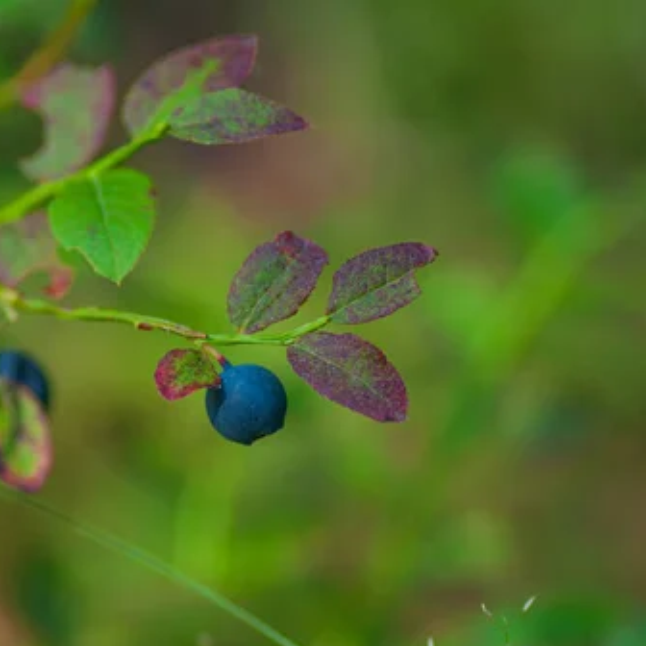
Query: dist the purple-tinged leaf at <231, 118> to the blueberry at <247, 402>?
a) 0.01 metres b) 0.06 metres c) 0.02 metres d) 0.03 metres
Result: d)
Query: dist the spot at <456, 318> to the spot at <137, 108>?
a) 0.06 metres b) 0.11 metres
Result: b)
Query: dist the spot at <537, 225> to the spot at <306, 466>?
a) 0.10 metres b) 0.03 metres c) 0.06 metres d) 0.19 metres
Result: c)
